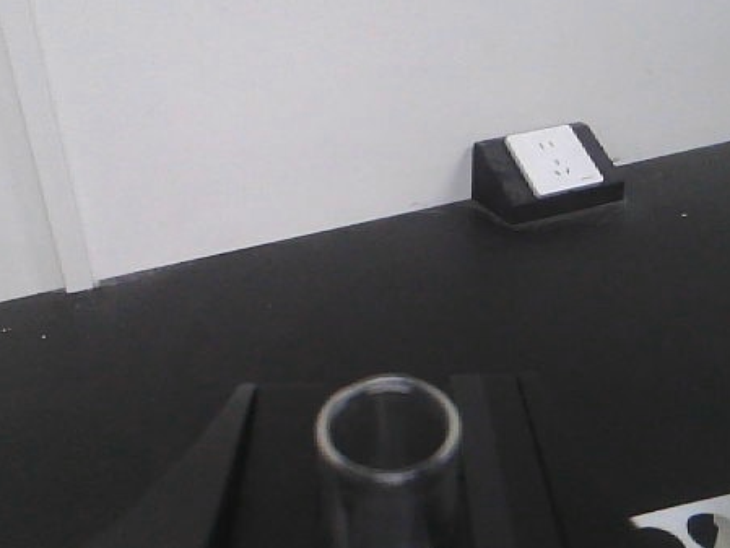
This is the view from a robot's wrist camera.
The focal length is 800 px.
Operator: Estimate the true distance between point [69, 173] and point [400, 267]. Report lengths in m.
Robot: Somewhere around 0.314 metres.
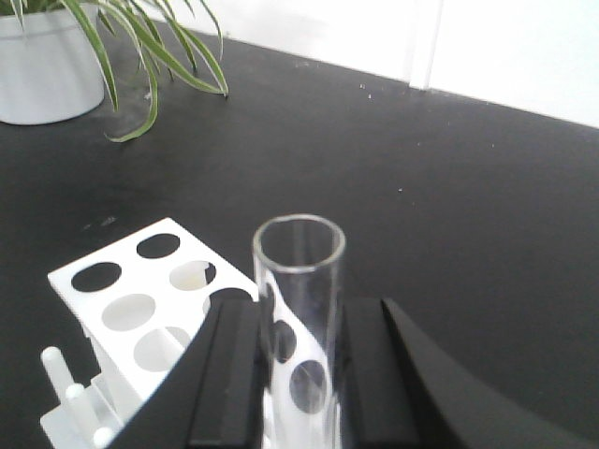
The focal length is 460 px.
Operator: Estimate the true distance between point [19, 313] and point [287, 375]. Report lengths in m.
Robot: Somewhere around 0.306 metres.
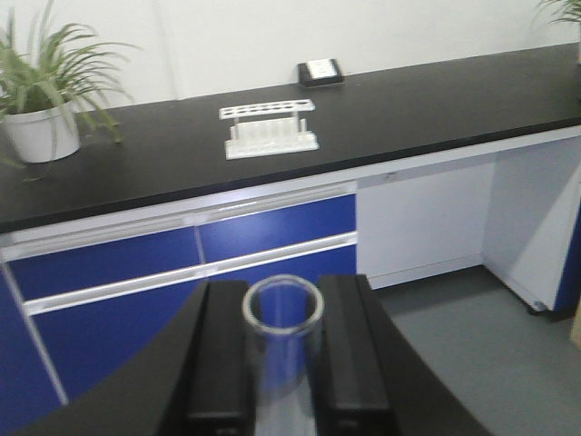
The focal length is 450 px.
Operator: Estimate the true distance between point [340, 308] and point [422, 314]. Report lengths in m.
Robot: Somewhere around 1.637 metres.
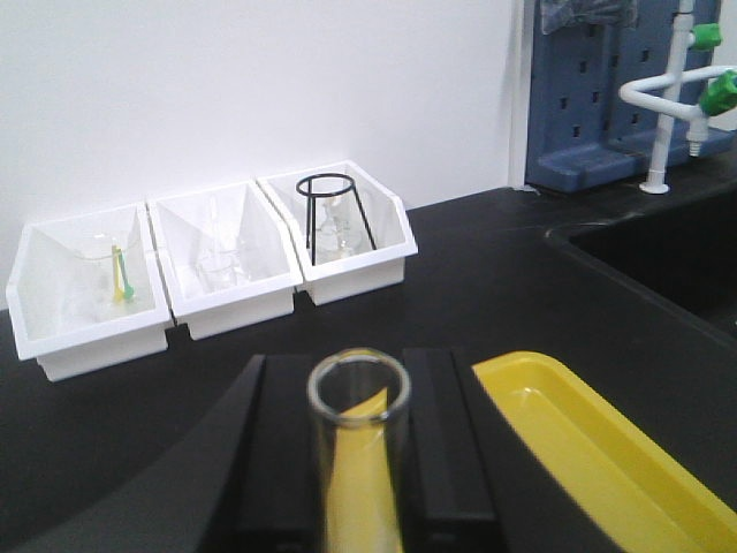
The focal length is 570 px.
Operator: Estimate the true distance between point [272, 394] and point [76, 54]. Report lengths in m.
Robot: Somewhere around 0.742 metres.
